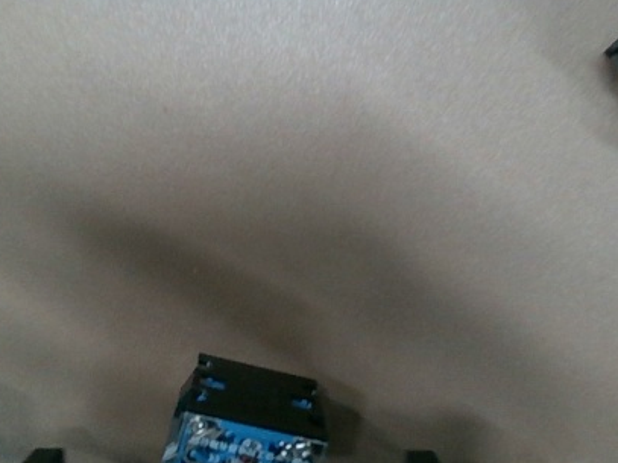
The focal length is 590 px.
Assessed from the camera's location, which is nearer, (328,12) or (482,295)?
(328,12)

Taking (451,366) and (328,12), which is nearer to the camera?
(328,12)

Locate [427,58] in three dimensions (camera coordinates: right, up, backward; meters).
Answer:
(0.027, 0.040, -0.137)

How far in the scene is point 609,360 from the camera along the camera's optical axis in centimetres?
16.3

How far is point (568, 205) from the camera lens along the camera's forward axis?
150 millimetres

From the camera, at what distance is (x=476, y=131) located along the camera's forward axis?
0.143m

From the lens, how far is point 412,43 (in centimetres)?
13.6

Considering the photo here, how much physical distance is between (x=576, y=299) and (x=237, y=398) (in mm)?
91

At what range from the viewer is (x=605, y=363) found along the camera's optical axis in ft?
0.536

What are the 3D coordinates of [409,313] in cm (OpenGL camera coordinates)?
(2.6, -2.1, -15.4)

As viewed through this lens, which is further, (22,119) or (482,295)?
(482,295)

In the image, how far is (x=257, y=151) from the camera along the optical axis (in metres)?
0.140

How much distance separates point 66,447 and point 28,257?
5.5 cm

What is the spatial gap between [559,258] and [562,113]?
1.45 inches

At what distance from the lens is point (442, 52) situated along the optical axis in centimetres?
13.7

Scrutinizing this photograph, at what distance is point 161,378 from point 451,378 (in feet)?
0.256

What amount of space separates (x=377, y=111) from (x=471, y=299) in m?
0.055

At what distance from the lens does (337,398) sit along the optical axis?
15.9cm

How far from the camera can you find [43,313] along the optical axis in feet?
0.480

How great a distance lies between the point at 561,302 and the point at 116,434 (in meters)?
0.124

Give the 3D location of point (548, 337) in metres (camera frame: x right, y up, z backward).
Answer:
(0.064, -0.028, -0.160)
